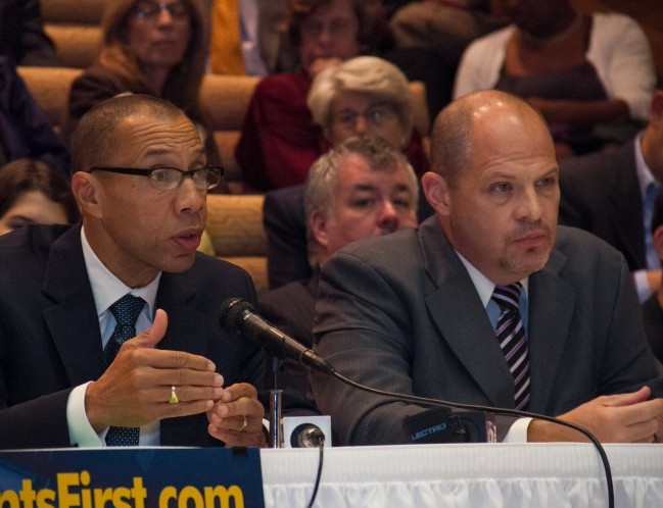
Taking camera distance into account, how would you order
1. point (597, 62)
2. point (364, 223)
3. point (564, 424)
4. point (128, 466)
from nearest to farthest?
point (128, 466)
point (564, 424)
point (364, 223)
point (597, 62)

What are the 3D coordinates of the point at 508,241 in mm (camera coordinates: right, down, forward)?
(389, -28, 5270)

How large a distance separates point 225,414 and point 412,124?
17.2 feet

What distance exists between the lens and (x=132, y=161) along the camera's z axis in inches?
198

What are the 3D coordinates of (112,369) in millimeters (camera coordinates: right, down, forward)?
(-369, 196, 4047)

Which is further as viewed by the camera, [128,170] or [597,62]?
[597,62]

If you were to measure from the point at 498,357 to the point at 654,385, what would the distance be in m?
0.48

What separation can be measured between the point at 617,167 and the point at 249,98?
7.95 ft

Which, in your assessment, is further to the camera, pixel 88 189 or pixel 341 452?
pixel 88 189

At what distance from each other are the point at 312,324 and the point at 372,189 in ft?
2.93

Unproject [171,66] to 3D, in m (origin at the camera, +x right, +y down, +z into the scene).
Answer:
(-0.62, -0.72, 9.20)

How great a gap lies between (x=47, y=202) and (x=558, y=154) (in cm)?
394

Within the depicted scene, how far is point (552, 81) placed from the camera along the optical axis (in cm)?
1065

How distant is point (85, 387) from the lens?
13.9 feet

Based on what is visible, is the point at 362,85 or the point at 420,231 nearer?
the point at 420,231

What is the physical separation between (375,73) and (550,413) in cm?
401

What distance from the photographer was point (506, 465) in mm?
3725

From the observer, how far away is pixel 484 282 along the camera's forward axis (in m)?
5.46

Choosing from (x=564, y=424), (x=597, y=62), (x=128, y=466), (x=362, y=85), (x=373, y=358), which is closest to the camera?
(x=128, y=466)

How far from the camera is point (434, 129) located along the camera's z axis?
563 cm

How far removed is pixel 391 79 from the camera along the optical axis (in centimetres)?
916

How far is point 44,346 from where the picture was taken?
484 centimetres

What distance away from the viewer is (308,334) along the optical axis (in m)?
6.80
